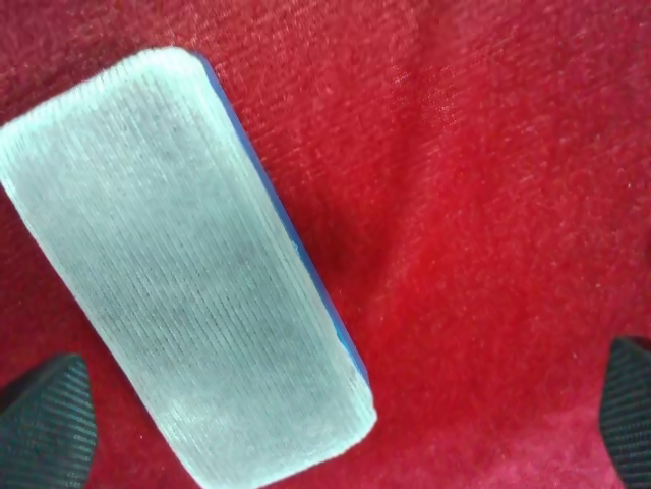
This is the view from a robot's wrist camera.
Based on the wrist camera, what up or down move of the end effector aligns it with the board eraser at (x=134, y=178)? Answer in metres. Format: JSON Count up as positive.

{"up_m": 0.031}

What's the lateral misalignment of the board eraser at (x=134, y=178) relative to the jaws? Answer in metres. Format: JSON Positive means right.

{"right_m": -0.047}

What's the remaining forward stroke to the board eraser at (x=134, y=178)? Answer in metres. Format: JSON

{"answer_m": 0.036}

